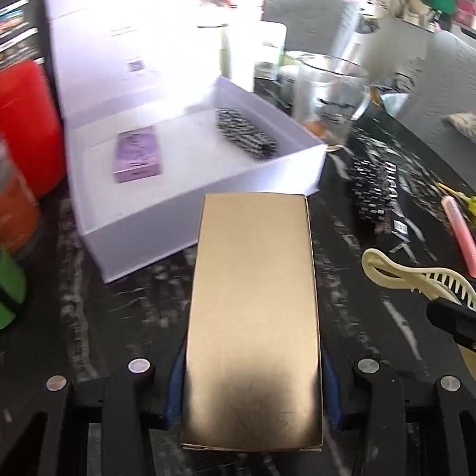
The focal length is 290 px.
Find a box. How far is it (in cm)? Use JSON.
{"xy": [252, 381], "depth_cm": 8.2}
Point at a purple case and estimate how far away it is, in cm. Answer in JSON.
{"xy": [136, 153], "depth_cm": 29.5}
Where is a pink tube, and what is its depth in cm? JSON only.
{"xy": [473, 260], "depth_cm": 23.1}
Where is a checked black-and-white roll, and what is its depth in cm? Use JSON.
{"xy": [234, 128], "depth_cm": 32.4}
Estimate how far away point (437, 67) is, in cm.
46.7
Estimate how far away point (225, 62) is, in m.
0.425
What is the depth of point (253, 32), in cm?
36.8
